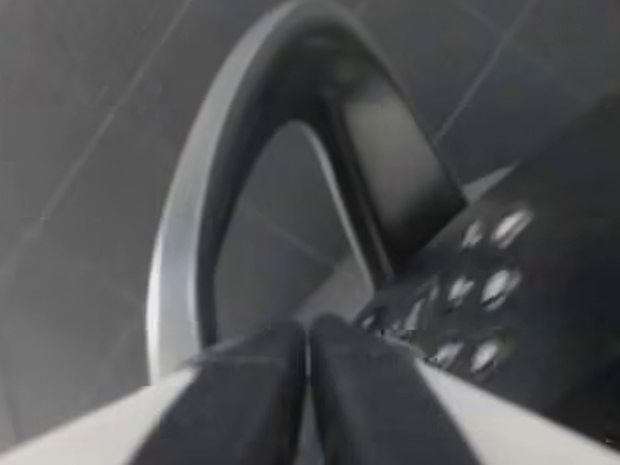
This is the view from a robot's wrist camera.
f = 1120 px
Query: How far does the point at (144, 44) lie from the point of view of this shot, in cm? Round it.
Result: About 36 centimeters.
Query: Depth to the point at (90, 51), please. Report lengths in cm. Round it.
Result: About 36 centimeters.
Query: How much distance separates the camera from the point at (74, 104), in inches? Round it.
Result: About 14 inches.
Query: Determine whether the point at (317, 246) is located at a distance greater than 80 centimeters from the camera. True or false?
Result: False.
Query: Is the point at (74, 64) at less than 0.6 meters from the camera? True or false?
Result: True.
